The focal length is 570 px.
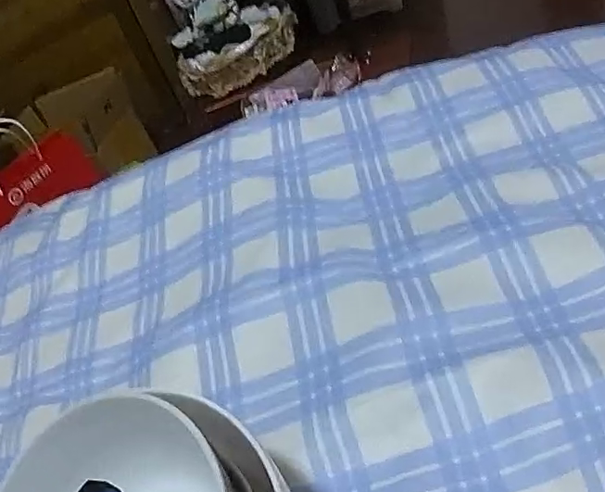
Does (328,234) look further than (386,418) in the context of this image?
Yes

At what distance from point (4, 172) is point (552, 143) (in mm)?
926

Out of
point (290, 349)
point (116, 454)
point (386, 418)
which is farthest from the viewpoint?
point (290, 349)

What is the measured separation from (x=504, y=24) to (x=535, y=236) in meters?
1.330

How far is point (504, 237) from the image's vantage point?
0.263m

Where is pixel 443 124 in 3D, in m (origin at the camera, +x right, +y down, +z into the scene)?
(0.086, -0.077, 0.345)

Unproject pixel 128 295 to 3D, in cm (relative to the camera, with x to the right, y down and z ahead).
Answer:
(-10.8, 2.8, 34.3)

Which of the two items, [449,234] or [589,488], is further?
[449,234]

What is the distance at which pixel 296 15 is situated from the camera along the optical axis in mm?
1448

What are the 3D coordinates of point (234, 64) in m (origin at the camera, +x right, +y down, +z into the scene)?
(-0.148, -0.386, 1.169)

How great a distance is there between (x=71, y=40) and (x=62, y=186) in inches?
19.55

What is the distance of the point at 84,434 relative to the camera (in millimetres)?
192

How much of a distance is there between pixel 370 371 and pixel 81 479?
0.414 feet

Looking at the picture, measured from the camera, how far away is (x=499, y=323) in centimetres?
23.0

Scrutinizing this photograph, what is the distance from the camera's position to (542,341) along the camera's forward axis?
8.47 inches

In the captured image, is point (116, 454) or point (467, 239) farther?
point (467, 239)

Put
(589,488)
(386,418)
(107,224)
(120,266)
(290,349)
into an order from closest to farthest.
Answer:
(589,488)
(386,418)
(290,349)
(120,266)
(107,224)

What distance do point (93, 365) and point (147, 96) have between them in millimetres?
1143

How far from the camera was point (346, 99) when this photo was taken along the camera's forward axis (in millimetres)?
393

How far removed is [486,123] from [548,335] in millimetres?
161

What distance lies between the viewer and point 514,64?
0.355 meters

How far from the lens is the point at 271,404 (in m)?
0.245

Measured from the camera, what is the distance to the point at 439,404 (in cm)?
21.3
